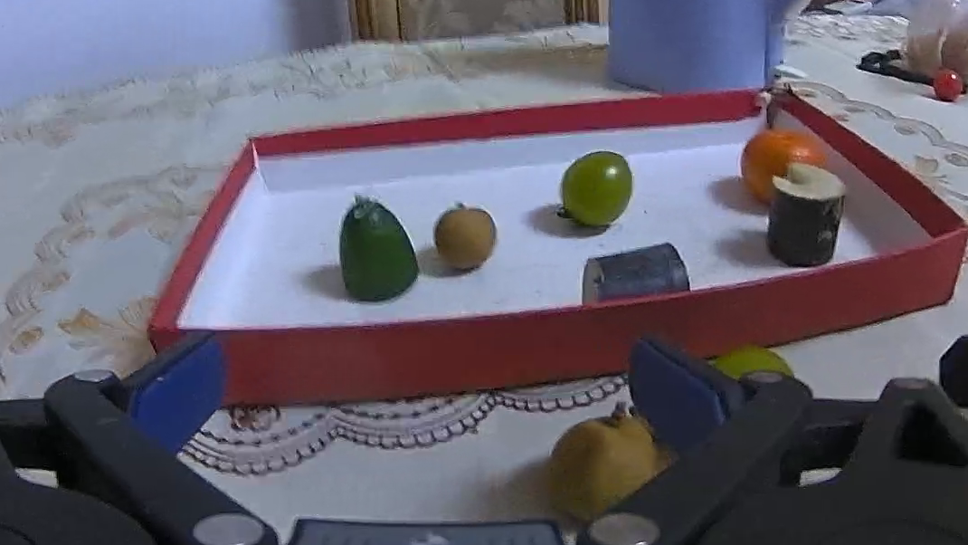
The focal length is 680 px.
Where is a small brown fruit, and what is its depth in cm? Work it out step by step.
Pixel: (465, 235)
Endpoints: (465, 205), (465, 272)
Span in the image = 272 - 205 = 67 px
Real span ≈ 2.8 cm
Depth = focal length × real span / span in the image = 680 × 2.8 / 67 = 28.4 cm
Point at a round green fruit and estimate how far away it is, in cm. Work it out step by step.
Pixel: (594, 188)
Endpoints: (596, 151), (596, 230)
Span in the image = 230 - 151 = 79 px
Real span ≈ 3.6 cm
Depth = focal length × real span / span in the image = 680 × 3.6 / 79 = 31.0 cm
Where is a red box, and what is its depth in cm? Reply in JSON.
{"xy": [537, 344], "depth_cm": 20.3}
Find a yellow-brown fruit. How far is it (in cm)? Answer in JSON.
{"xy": [597, 461], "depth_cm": 15.6}
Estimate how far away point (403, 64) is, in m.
0.63
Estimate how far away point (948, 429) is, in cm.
6.3
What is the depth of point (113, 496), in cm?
7.0
